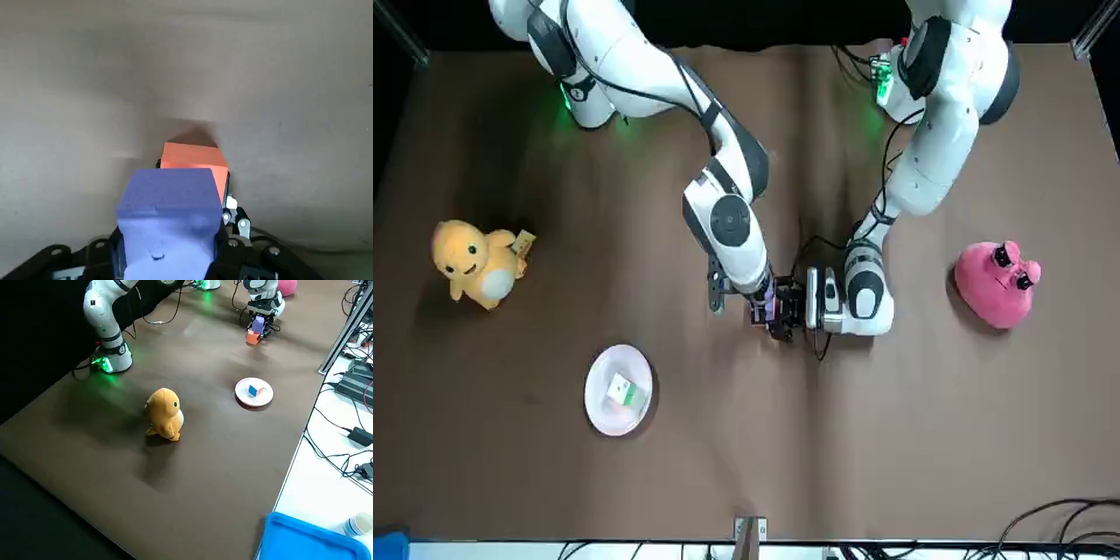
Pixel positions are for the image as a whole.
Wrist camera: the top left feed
please estimate depth for the purple block at pixel (167,204)
A: 0.059m
B: 0.507m
C: 0.247m
D: 0.121m
Answer: D
Depth to the point at (206,55), please.
A: 0.348m
B: 0.512m
C: 0.752m
D: 0.237m
Answer: D
What's the z-distance of the point at (254,269) from the camera?
A: 0.545m
B: 0.096m
C: 0.171m
D: 0.305m
Answer: B
Is the point at (161,35) nearer than 0.37m to the camera or not?
A: No
B: Yes
Answer: B
Measure how far the point at (206,55) and the purple block at pixel (167,204) are from each other.
A: 1.566m
B: 0.360m
C: 0.172m
D: 0.750m
Answer: C
depth of the point at (232,204)
A: 0.733m
B: 0.225m
C: 0.406m
Answer: B
Give me the depth of the point at (355,148).
A: 0.161m
B: 0.441m
C: 0.266m
D: 0.097m
Answer: C
Is the point at (192,169) less than 0.08m from the camera?
A: Yes
B: No
Answer: B
